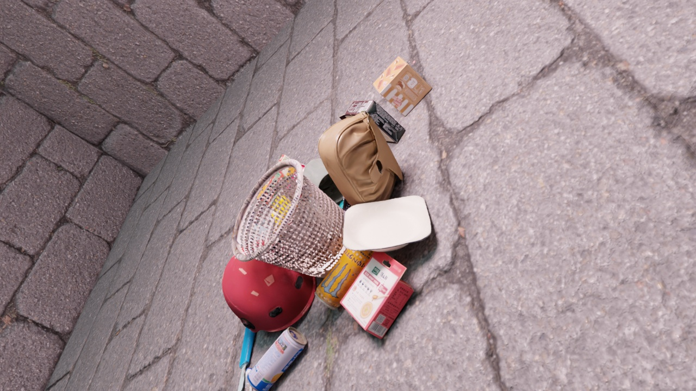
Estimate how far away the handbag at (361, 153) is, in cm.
103.1
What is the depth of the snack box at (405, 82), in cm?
121.9
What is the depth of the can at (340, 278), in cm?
98.6
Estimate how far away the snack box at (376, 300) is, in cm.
89.2
